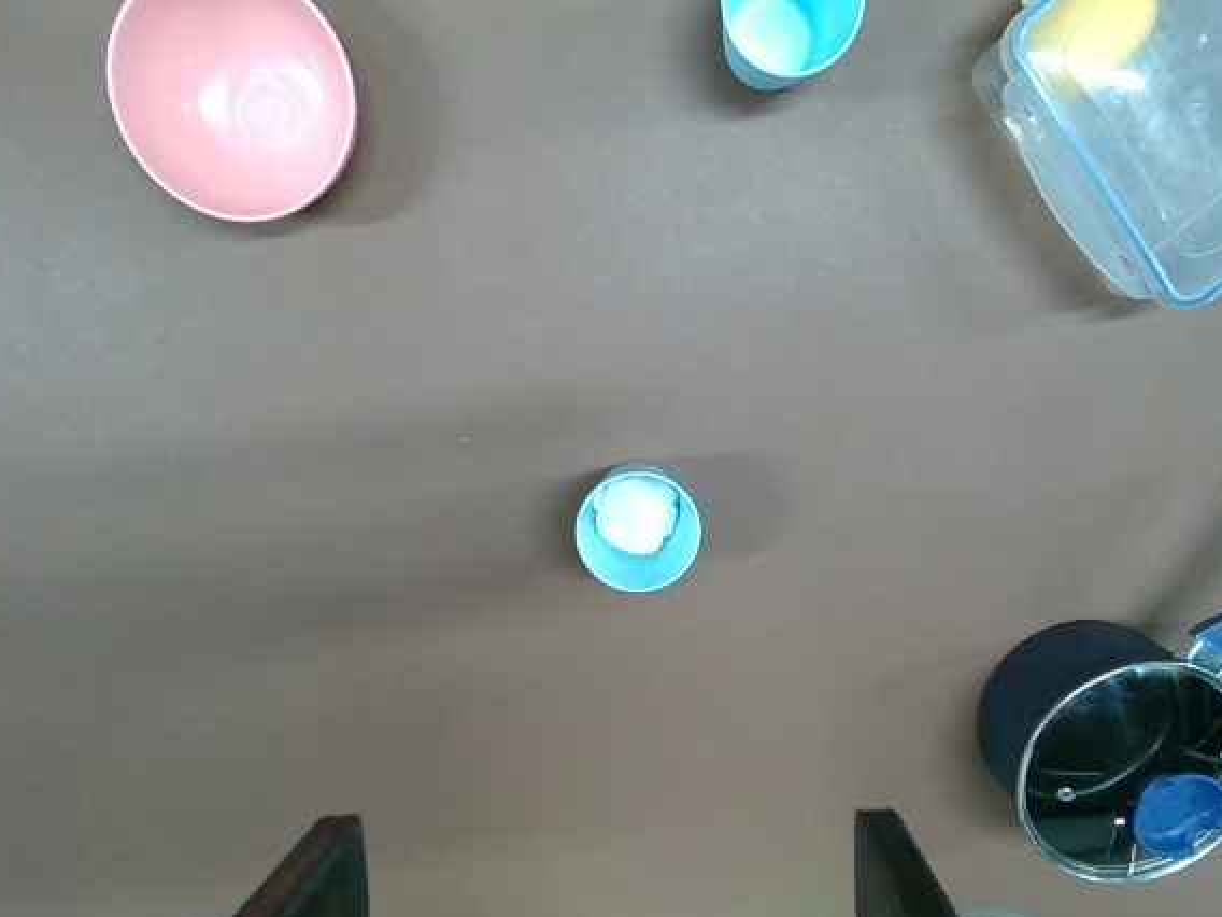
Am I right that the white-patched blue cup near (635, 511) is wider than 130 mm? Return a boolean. False
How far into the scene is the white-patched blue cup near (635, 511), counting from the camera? 574 mm or so.
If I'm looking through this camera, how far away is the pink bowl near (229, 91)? That's 497 mm.
